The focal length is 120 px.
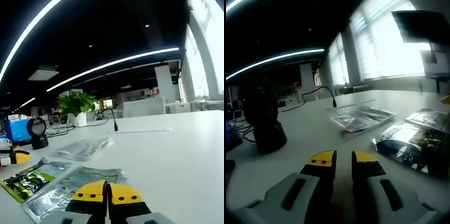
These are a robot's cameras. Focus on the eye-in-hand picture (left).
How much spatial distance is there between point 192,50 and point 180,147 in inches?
134.22

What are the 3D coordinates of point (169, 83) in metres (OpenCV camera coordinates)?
(2.543, -1.299, 4.915)

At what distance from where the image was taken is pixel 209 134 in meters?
0.277

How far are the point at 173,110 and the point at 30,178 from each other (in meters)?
3.118

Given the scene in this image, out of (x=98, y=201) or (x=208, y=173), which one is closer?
(x=98, y=201)

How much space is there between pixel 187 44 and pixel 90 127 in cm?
364.9

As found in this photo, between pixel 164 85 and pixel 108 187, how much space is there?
554.2cm

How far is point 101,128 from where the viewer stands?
2.419ft

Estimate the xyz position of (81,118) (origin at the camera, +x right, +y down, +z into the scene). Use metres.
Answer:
(-0.258, 0.058, 1.033)

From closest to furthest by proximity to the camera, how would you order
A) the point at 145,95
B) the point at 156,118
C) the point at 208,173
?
1. the point at 208,173
2. the point at 156,118
3. the point at 145,95

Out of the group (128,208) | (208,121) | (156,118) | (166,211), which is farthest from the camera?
(156,118)

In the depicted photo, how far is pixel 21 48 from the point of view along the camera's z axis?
2171mm

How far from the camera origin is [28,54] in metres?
2.570

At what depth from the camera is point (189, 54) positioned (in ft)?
9.249

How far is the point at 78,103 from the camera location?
3.217 feet

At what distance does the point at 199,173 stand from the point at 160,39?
150.34 inches

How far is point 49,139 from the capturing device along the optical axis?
2.075 feet

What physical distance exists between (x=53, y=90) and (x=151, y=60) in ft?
14.731

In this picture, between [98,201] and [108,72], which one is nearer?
[98,201]

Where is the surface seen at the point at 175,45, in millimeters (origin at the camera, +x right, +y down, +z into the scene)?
(2040, -2236, 3213)

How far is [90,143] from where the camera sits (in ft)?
1.255

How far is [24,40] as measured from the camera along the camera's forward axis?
1.887 meters
